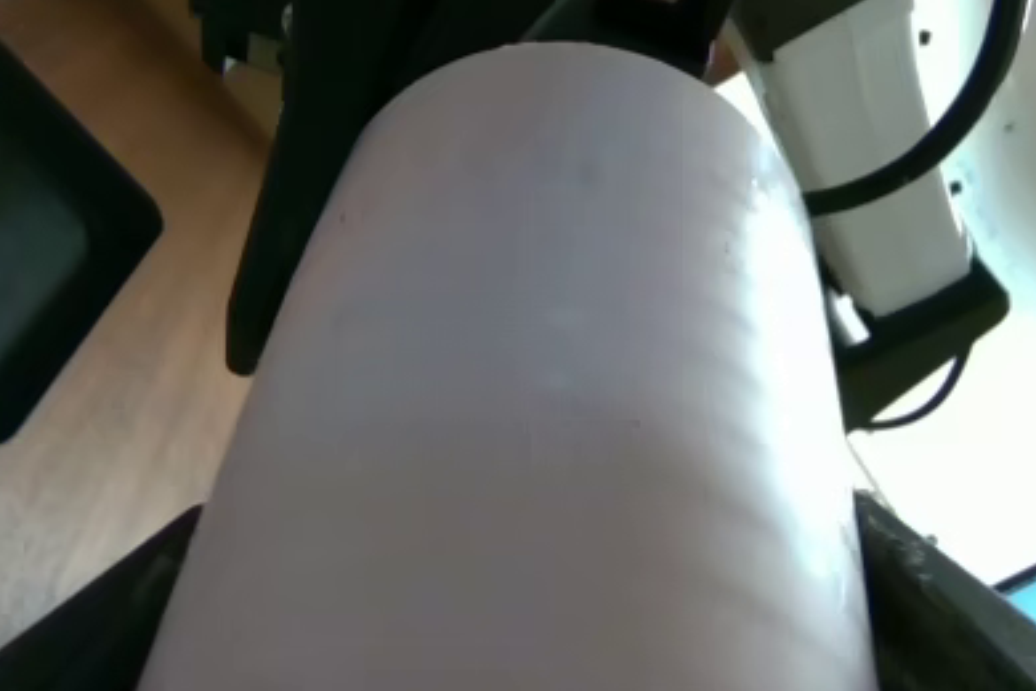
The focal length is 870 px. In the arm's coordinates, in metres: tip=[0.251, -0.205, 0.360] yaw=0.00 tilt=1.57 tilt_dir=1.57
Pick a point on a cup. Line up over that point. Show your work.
Cup: pixel (561, 376)
Going straight down, the gripper lands at: (527, 549)
Offset right in the picture ≈ -0.022 m, after correcting for the viewing angle (in raw pixels, the point is right of the landing spot)
Offset up in the picture ≈ -0.009 m, after correcting for the viewing angle (in raw pixels, the point is above the landing spot)
Picture right, in the arm's axes = (cos(yaw), sin(yaw)) = (cos(0.00), sin(0.00)) = (1.000, 0.000)
Picture up, in the arm's axes = (-sin(yaw), cos(yaw)) = (0.000, 1.000)
Move = offset right × picture right + offset up × picture up = -0.022 × (1.000, 0.000) + (-0.009) × (0.000, 1.000) = (-0.022, -0.009) m
New position = tip + move = (0.251, -0.205) + (-0.022, -0.009) = (0.229, -0.214) m
Length of the move = √((-0.022)² + (-0.009)²) = 0.024 m
Already lined up (within 0.02 m)? 0.024 ≥ 0.02, so no
